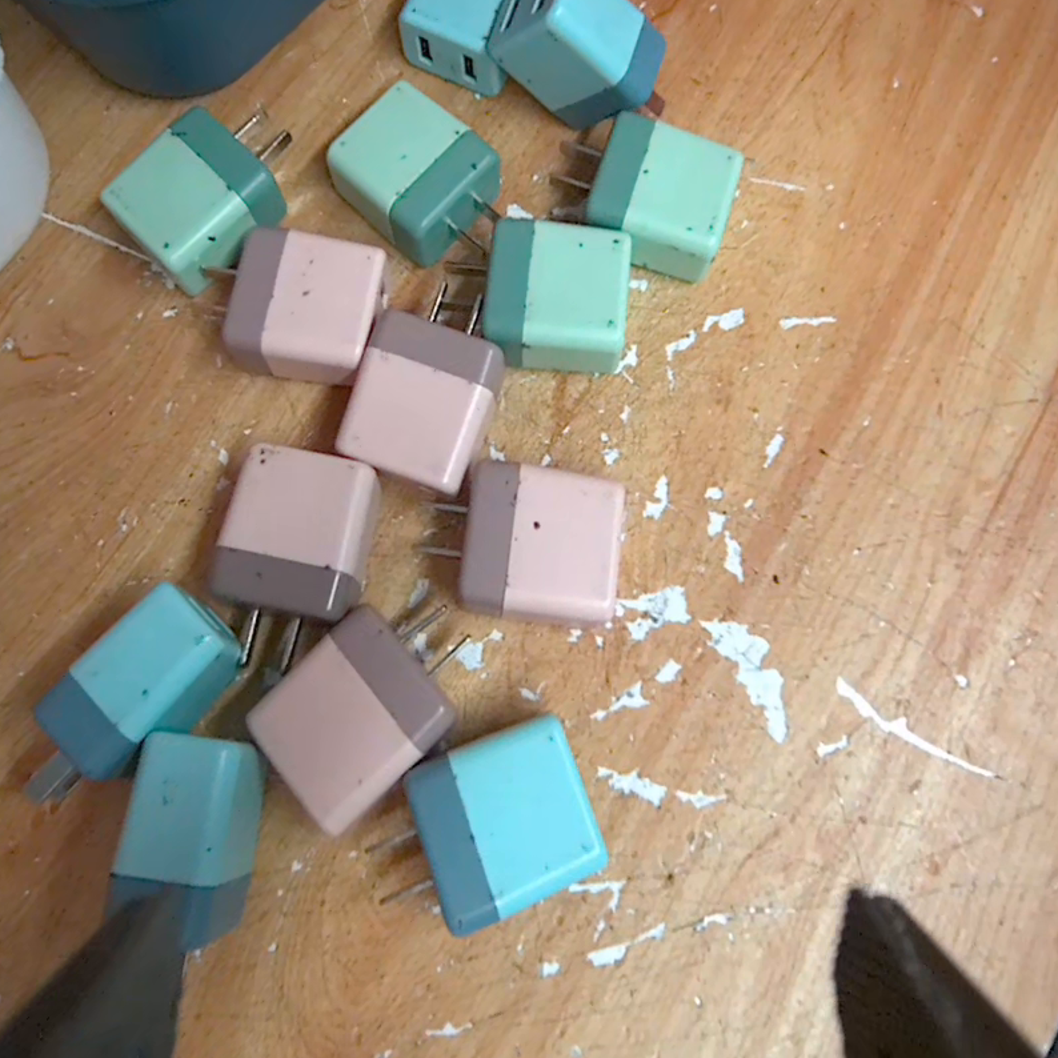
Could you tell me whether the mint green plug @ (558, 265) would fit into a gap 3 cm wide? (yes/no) no
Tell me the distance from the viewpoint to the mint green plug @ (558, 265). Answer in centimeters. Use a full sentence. The estimated depth of the mint green plug @ (558, 265) from the camera is 28.4 cm.
